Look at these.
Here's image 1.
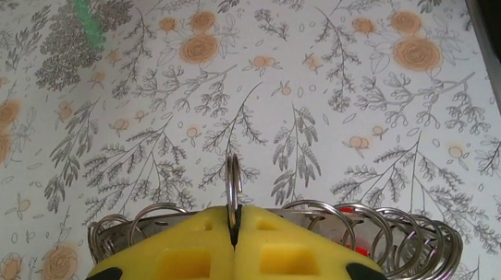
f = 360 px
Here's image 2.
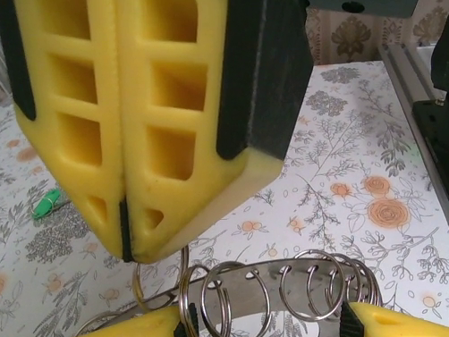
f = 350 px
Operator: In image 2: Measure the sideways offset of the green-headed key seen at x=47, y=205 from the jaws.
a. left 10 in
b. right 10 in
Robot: a
